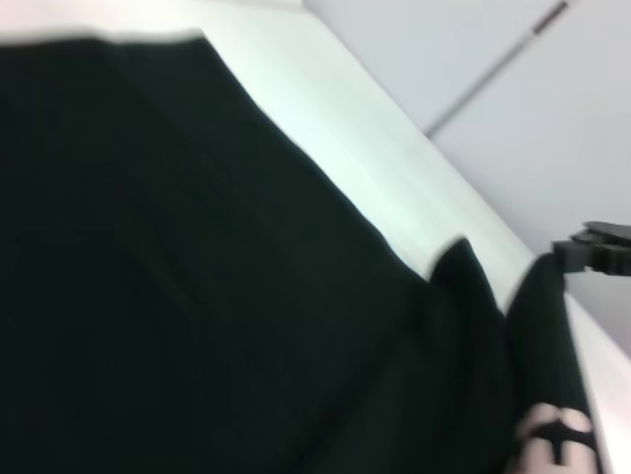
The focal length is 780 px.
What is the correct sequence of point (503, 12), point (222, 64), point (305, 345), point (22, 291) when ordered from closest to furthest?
point (22, 291) → point (305, 345) → point (222, 64) → point (503, 12)

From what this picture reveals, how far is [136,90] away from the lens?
482 millimetres

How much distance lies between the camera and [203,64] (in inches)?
22.80

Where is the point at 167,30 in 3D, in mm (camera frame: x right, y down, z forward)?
(-115, -161, 600)

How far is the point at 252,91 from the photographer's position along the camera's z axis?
639 mm

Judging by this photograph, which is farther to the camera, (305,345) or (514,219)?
(514,219)

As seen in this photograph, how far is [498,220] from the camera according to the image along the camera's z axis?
2.920ft

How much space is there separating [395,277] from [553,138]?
395 mm

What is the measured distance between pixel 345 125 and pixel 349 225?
7.91 inches

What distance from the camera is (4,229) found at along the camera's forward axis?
0.33 m

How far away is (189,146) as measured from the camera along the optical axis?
48.1cm

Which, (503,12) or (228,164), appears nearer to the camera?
(228,164)

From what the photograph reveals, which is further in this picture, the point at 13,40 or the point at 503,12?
the point at 503,12

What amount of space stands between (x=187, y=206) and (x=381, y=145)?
379 millimetres

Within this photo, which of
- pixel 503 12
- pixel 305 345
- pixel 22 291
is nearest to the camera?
pixel 22 291

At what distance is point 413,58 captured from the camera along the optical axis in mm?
907

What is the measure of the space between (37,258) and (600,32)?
0.69m

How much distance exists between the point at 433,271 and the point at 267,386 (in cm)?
26.7

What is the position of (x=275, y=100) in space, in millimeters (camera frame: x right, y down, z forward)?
(-34, -117, 661)

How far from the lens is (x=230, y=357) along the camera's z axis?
37.7 cm

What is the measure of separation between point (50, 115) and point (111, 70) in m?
0.09

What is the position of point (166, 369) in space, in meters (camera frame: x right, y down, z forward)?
(-0.065, 0.059, 0.341)

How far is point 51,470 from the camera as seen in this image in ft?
0.89
